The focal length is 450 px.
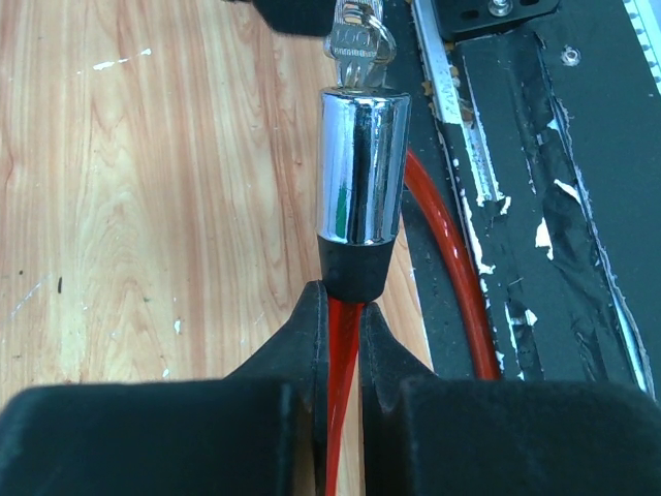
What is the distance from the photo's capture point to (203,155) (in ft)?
0.920

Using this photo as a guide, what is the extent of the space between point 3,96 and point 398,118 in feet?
1.098

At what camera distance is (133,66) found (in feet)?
1.010

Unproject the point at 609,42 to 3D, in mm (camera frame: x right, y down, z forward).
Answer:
(158, -116, 242)

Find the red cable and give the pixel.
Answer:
(342, 346)

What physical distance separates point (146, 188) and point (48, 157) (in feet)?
0.259

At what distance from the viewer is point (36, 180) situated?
0.987ft

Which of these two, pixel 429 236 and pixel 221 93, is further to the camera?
pixel 221 93

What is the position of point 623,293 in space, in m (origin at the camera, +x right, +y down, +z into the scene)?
(0.146, 0.023, 0.212)

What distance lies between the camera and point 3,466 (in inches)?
1.28

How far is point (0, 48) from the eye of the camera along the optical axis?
33.5cm

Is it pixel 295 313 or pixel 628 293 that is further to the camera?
pixel 628 293

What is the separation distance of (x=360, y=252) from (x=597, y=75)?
0.206 metres

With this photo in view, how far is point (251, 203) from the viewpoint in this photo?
26.6cm

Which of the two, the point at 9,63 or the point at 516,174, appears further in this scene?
the point at 9,63

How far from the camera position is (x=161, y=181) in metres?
0.282

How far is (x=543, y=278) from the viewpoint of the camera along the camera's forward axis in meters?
0.224

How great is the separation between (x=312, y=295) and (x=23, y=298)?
9.47 inches
